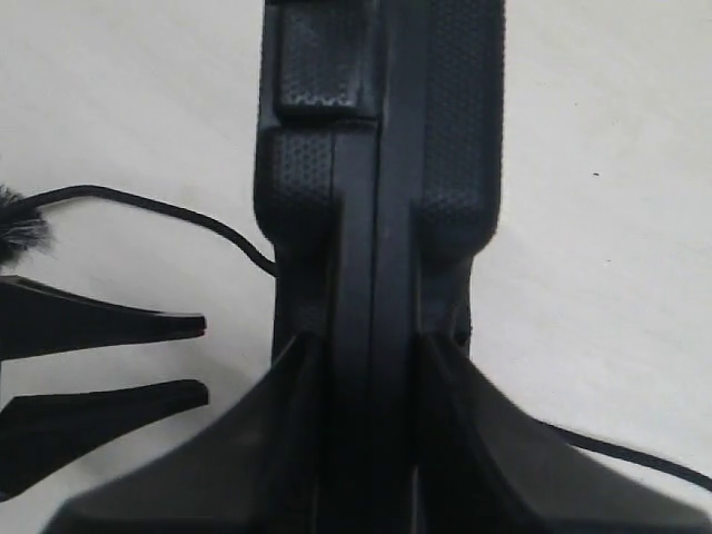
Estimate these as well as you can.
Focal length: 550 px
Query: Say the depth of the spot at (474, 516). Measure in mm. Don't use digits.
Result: Seventy millimetres
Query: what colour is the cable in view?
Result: black
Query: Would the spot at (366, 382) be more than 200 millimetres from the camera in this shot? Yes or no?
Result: No
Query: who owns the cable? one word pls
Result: Unknown
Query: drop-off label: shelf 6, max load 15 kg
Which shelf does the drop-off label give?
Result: The label gives shelf 6.
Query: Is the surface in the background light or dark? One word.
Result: Light
